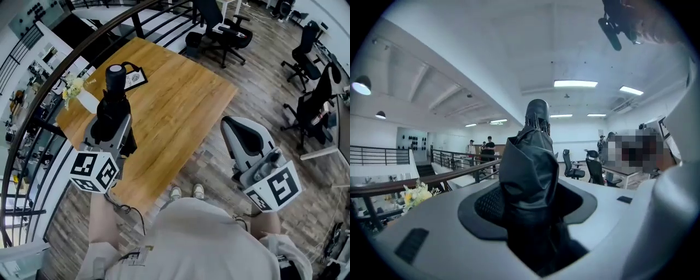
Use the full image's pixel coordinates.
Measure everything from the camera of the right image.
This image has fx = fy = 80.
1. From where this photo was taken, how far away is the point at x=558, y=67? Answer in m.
2.10 m.
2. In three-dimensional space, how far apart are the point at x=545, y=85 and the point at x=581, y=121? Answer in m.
4.28 m.
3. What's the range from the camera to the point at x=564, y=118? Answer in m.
5.73 m.
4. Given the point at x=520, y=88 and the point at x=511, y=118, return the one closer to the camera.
The point at x=511, y=118.
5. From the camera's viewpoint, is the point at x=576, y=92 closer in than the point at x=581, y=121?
Yes.
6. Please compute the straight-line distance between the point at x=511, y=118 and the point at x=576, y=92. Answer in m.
3.25 m.
